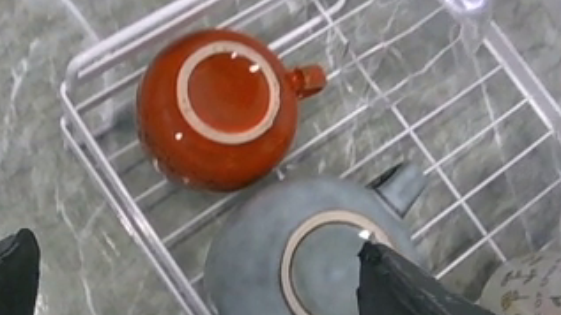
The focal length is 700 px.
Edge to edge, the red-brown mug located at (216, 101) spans eight centimetres.
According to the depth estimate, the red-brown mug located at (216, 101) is thirty-three centimetres from the camera.
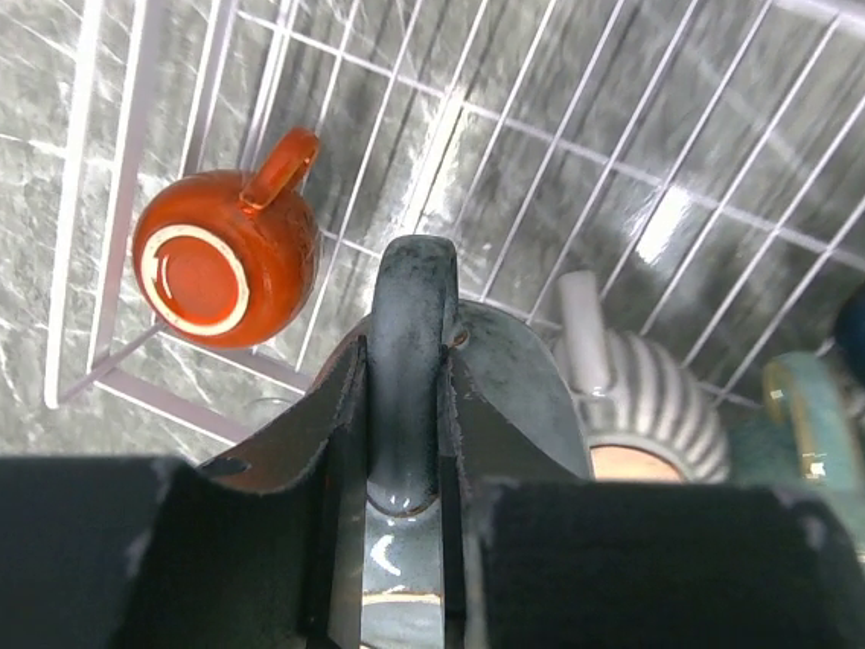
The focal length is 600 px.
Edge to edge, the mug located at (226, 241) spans eight centimetres.
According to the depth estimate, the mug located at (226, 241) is twenty-five centimetres from the camera.
